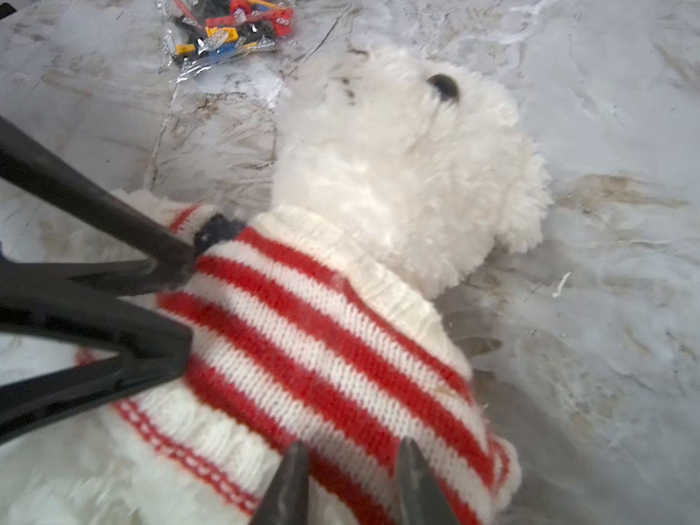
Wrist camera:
What's the along-axis gap between the gripper tips and the red-and-white striped knit sweater located at 326,361?
Around 1.9 cm.

Which way and how far, horizontally and vertically, to line the fingers up with the red-and-white striped knit sweater located at 326,361?
0.6 cm left and 1.4 cm up.

